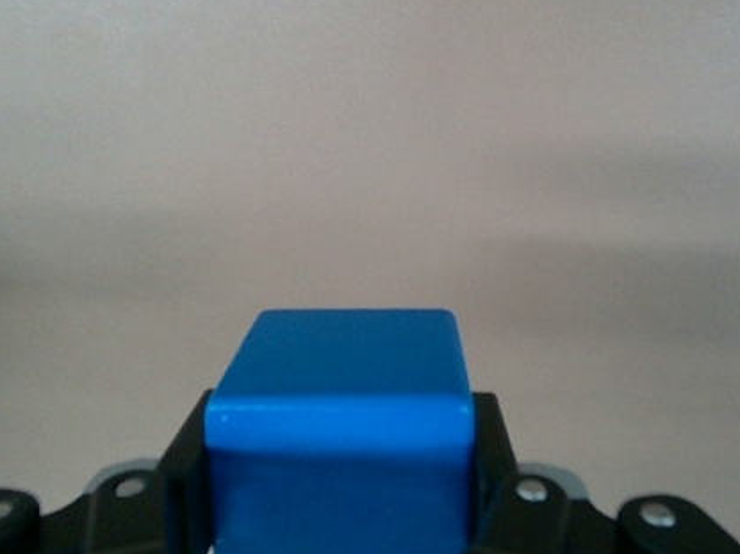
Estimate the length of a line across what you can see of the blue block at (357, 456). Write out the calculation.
True size: about 4.9 cm
Edge pixels: (209, 456), (471, 456)
Apparent size = 471 - 209 = 262 px
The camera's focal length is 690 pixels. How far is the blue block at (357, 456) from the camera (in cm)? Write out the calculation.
Depth = focal length * true size / apparent size = 690 * 4.9 / 262 = 12.9 cm
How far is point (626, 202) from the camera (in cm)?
42.2
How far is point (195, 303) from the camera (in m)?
0.446
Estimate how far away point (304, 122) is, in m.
0.420
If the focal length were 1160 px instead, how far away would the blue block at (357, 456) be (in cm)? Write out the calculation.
Depth = focal length * true size / apparent size = 1160 * 4.9 / 262 = 21.7 cm
